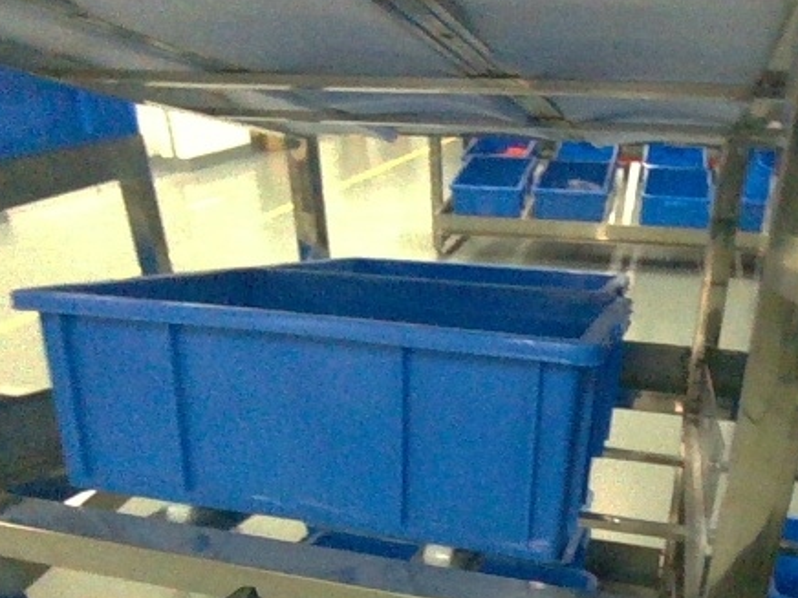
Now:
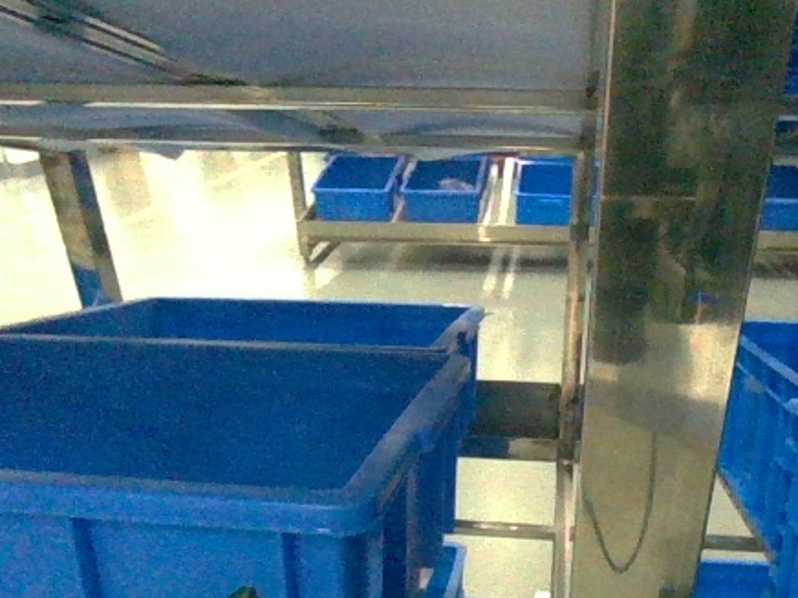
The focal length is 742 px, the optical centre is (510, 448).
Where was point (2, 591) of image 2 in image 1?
[346, 400]
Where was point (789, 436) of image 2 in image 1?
out of view
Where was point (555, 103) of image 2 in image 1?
[730, 94]
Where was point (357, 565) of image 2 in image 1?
[580, 396]
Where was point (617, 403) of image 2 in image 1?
[788, 242]
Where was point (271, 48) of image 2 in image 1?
[556, 50]
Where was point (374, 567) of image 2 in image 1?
[587, 404]
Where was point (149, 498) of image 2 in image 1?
[456, 336]
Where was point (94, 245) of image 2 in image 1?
[316, 211]
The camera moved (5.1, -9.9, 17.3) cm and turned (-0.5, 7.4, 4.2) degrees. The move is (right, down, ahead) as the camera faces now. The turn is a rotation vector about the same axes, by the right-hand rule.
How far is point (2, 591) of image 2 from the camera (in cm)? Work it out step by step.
Same point in image 1: (346, 400)
Lens distortion: small
Without the rotation = (346, 400) rotated by (0.5, -7.4, -4.2) degrees = (238, 408)
Disparity in x = 238 − 2 = 236 px
Pixels from centre = 238 − 510 = -272 px
Depth = (focal length × move right − pixels from centre × move ahead) / disparity = (742 × 5.1 − (-272) × 17.3) / 236 = (3784.2 − (-4705.6)) / 236 = 8489.8 / 236 = 36.0 cm
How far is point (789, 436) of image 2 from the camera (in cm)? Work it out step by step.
Same point in image 1: out of view, so can't triangulate
Depth ≈ 53.9 cm
